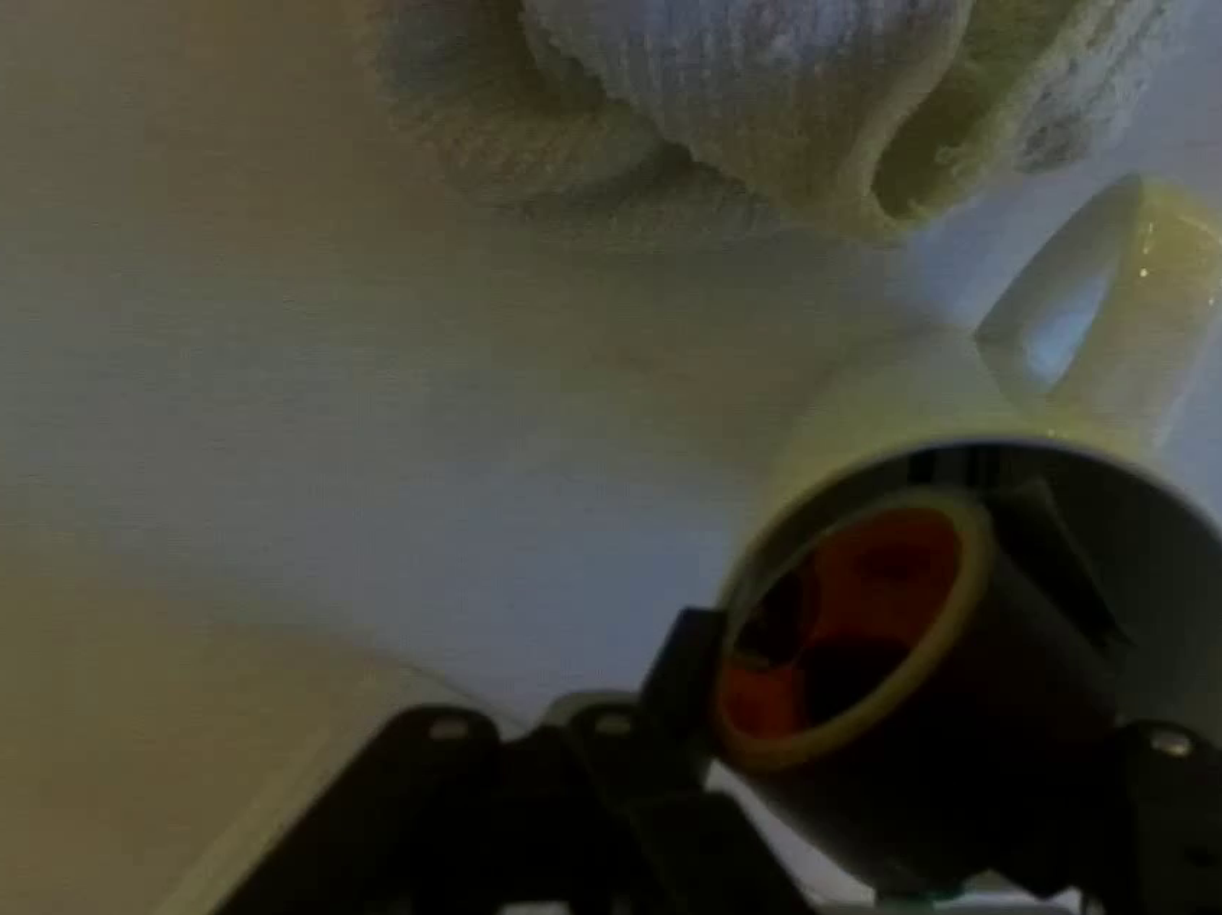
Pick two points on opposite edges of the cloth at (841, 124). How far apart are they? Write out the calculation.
Physical size ≈ 13.9 cm
Opposite edges: (396, 124), (1124, 124)
Apparent size = 1124 - 396 = 728 px
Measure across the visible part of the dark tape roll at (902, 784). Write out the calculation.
Physical size ≈ 4.3 cm
Opposite edges: (801, 831), (1031, 581)
Apparent size = √((1031 - 801)² + (831 - 581)²) = 340 px
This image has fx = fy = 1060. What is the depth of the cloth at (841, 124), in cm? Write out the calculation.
Depth = focal length · physical size / apparent size = 1060 · 13.9 / 728 = 20.2 cm
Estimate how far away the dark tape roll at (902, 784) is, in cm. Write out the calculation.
Depth = focal length · physical size / apparent size = 1060 · 4.3 / 340 = 13.4 cm
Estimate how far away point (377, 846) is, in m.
0.102
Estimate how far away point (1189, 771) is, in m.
0.113
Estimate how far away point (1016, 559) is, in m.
0.134
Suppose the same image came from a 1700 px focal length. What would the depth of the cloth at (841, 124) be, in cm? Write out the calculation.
Depth = focal length · physical size / apparent size = 1700 · 13.9 / 728 = 32.5 cm
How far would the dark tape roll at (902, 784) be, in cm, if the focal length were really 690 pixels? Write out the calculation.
Depth = focal length · physical size / apparent size = 690 · 4.3 / 340 = 8.7 cm
